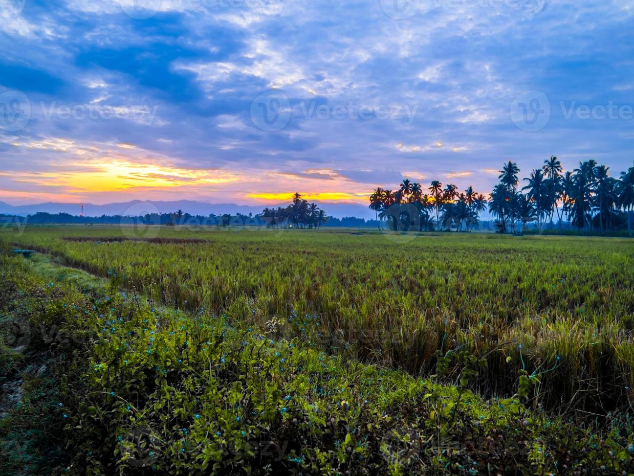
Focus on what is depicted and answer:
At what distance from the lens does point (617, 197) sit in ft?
221

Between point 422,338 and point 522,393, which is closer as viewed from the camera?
point 522,393

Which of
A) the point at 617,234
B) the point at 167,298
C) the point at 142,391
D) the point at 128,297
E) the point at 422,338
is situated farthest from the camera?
the point at 617,234

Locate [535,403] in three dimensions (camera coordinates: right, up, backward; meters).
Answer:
(1.86, -1.42, -2.96)

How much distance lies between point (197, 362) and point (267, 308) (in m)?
2.65

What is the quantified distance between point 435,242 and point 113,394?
30904mm

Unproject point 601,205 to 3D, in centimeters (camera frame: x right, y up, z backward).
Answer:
(5302, 606, -6553)

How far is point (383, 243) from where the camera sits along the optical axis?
28.3 meters

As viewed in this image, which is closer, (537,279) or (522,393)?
(522,393)

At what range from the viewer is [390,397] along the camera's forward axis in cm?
286

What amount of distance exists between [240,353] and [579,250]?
2254 centimetres

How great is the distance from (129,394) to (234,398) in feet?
3.46

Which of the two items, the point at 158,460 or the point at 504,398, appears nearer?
the point at 158,460

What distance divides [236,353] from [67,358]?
2.24 m

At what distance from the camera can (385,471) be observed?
2.01 m

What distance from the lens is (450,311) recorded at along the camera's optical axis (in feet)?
17.2

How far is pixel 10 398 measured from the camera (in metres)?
3.45

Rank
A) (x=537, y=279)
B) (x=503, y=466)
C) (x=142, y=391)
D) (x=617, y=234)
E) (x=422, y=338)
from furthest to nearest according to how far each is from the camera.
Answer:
(x=617, y=234) > (x=537, y=279) > (x=422, y=338) > (x=142, y=391) > (x=503, y=466)

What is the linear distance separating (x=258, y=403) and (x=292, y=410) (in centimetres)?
25

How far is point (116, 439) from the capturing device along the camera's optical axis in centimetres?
233

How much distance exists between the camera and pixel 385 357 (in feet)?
13.5

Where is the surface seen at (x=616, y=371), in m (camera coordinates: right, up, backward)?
(2.94, -1.31, -3.44)

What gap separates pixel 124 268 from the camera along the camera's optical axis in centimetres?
954
